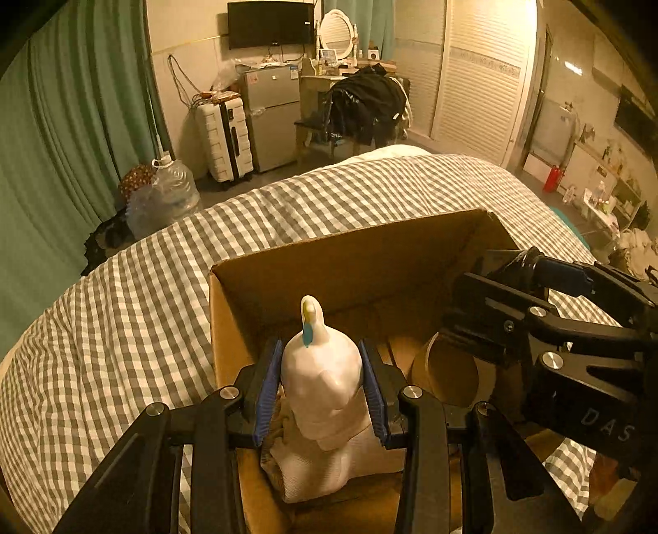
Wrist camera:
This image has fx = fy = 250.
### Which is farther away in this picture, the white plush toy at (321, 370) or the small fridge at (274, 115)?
small fridge

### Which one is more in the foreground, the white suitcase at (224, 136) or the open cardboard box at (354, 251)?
open cardboard box

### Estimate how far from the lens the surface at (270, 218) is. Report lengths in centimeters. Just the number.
30.3

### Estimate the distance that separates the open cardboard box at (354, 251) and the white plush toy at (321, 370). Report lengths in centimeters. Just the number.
9.4

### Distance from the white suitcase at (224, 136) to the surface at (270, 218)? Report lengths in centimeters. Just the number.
137.3

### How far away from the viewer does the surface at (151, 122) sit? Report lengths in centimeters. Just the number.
123.2

